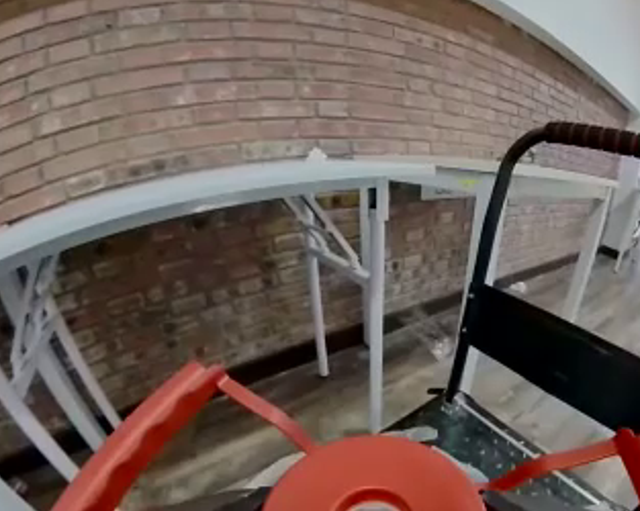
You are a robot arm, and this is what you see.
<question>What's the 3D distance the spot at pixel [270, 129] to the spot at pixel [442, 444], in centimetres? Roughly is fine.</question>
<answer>96 centimetres</answer>
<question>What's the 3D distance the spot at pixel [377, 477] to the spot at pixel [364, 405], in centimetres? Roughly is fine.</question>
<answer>96 centimetres</answer>
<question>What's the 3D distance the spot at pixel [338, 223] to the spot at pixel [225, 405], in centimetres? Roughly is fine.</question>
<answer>75 centimetres</answer>
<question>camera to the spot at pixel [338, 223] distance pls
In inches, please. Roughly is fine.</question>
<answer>44 inches</answer>
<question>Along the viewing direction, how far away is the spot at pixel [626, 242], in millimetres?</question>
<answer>2031 millimetres</answer>
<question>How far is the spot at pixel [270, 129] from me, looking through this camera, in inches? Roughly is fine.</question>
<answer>37 inches</answer>
